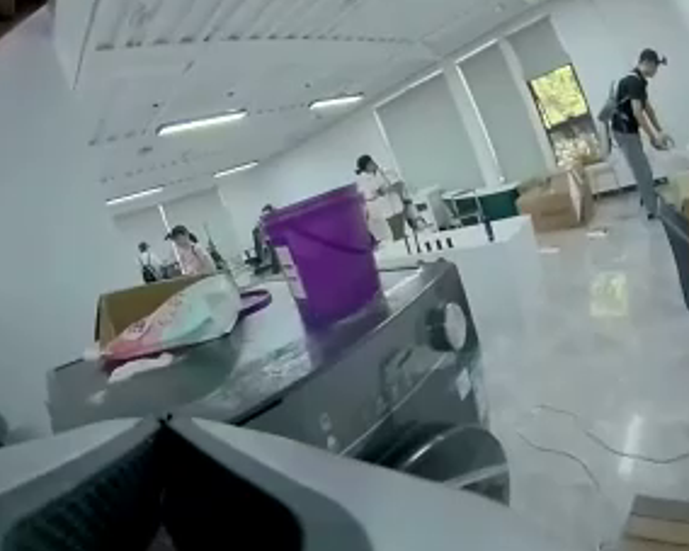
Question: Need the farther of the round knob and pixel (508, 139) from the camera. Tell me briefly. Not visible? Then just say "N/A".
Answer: Pixel (508, 139) is more distant.

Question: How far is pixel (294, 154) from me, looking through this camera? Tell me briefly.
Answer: Roughly 5.71 m from the viewpoint.

